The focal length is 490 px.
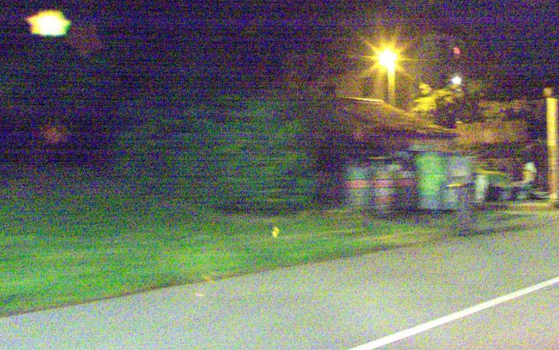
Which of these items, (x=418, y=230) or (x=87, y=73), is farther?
(x=87, y=73)

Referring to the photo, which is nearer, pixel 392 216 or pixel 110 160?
pixel 392 216

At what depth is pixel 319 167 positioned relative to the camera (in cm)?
1437

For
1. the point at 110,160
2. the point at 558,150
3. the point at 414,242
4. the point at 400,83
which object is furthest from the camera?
the point at 400,83

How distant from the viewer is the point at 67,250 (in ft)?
26.1

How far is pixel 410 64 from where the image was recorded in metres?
34.8

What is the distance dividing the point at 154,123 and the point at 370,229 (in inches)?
235

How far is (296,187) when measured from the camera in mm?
11979

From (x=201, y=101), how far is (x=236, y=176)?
214cm

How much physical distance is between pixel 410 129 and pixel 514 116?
32.0ft

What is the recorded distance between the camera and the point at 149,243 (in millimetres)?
8586

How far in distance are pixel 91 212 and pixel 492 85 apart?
82.1 feet

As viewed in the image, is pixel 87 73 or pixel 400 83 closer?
pixel 87 73

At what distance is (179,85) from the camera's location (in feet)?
41.9

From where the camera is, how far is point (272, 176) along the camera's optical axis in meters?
11.7

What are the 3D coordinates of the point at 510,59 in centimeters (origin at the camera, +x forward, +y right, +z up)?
(2709, 1303, 627)

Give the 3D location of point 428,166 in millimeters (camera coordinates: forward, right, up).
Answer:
(15648, 4794, 276)

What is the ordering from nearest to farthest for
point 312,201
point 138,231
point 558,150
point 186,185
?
point 138,231 → point 186,185 → point 312,201 → point 558,150

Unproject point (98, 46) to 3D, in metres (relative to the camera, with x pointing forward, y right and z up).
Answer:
(12.27, -4.47, 3.06)

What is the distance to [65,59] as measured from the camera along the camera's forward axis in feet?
37.7

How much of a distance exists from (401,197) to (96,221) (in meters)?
8.84

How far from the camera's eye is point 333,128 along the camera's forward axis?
16.4m

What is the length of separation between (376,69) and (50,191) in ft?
94.8
